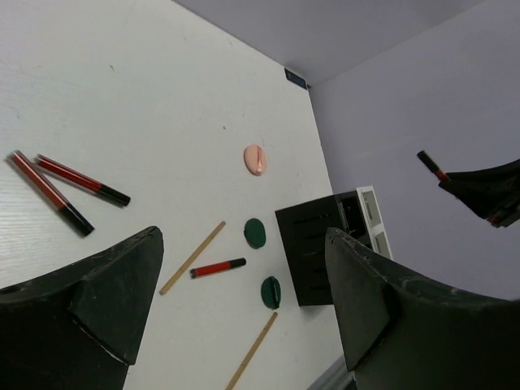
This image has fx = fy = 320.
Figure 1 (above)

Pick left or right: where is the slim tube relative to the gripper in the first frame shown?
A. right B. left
B
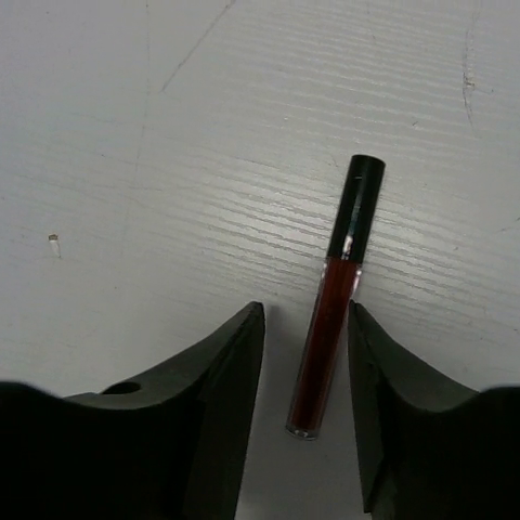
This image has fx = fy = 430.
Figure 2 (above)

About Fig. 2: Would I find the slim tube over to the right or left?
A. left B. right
B
